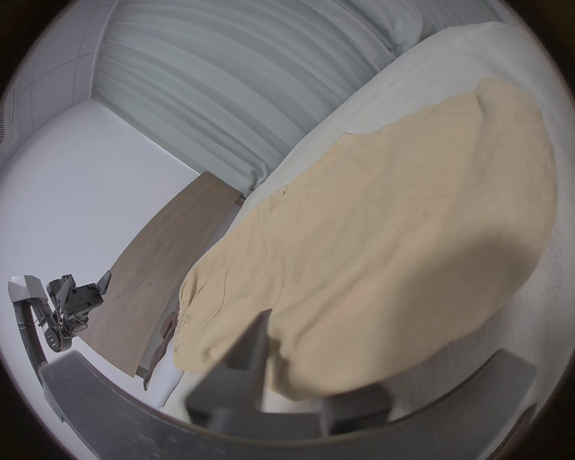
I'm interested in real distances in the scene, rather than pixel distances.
<question>Point (x=190, y=175) and point (x=240, y=90): distance? Tell me briefly.</question>
<answer>Straight line: 82.2 cm.</answer>
<question>How far back from the lens is point (x=372, y=124)? Answer in a sentence.</question>
<answer>It's roughly 19.8 cm from the lens.</answer>
<question>Which is farther from the spot the photo was taken from, point (x=314, y=174) or point (x=255, y=196)? Answer in a sentence.</question>
<answer>The farther one is point (x=255, y=196).</answer>
<question>Checking: how far is point (x=190, y=175) from my camera right now? Tell me briefly.</question>
<answer>Around 121.0 cm.</answer>
<question>Estimate the real-world distance between point (x=372, y=124) and point (x=242, y=172). Answer in a sentence.</question>
<answer>I get 115.3 cm.</answer>
<question>How far does the camera sit from point (x=240, y=90)? Tell me briefly.</question>
<answer>Estimated at 76.6 cm.</answer>
